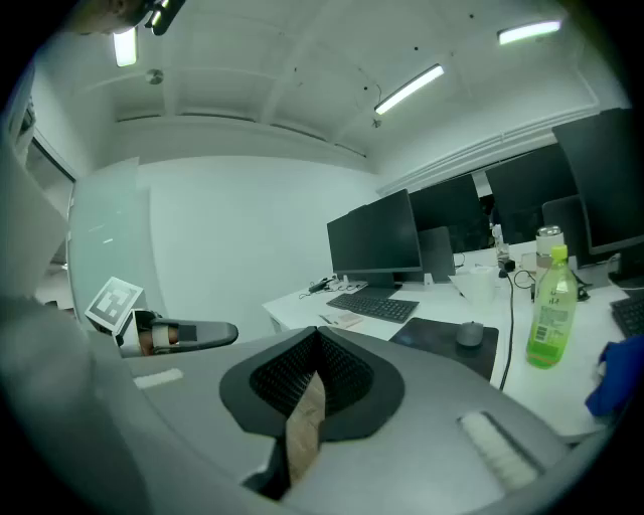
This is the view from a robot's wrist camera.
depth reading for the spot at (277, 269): 162.0 cm
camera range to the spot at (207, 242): 128.3 cm
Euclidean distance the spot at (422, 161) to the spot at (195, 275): 375.4 cm
